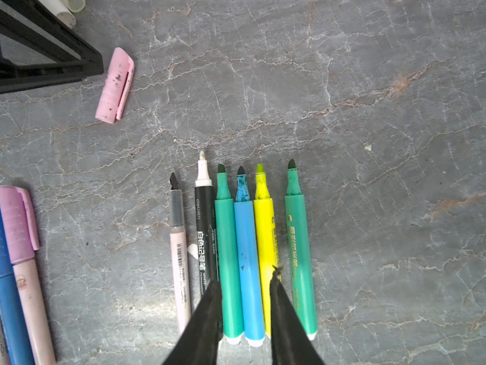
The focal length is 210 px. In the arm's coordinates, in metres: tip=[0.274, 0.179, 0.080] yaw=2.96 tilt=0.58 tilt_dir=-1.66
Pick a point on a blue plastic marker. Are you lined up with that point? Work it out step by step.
Blue plastic marker: pixel (246, 252)
Where the gripper would land: (245, 258)
Offset right in the picture ≈ 0.000 m
Offset up in the picture ≈ 0.004 m
Picture right, in the arm's axes = (cos(yaw), sin(yaw)) = (cos(2.96), sin(2.96)) = (-0.984, 0.181)
Picture up, in the arm's axes = (-sin(yaw), cos(yaw)) = (-0.181, -0.984)
Move = offset right * picture right + offset up * picture up = 0.000 * (-0.984, 0.181) + 0.004 * (-0.181, -0.984) = (-0.001, -0.004) m
Goal = tip + move = (0.274, 0.179) + (-0.001, -0.004) = (0.273, 0.175) m
Length of the move = sqrt((-0.001)^2 + (-0.004)^2) = 0.004 m
Lined up (within 0.02 m)? 0.004 < 0.02, so yes
